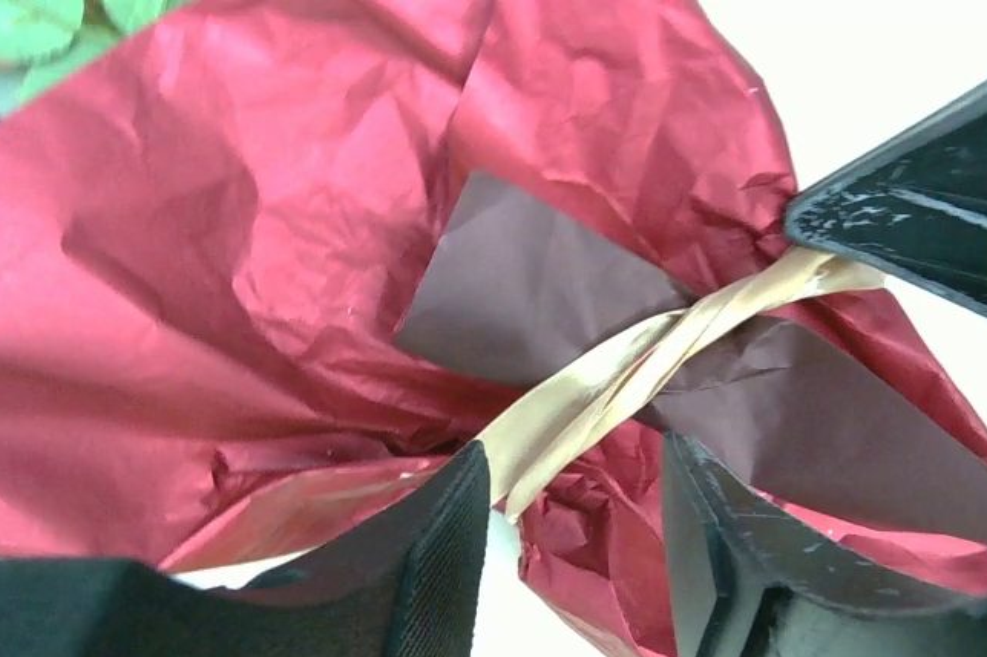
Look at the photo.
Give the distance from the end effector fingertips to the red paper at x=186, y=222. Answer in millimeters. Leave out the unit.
120
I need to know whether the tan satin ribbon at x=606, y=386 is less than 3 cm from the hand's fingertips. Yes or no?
No
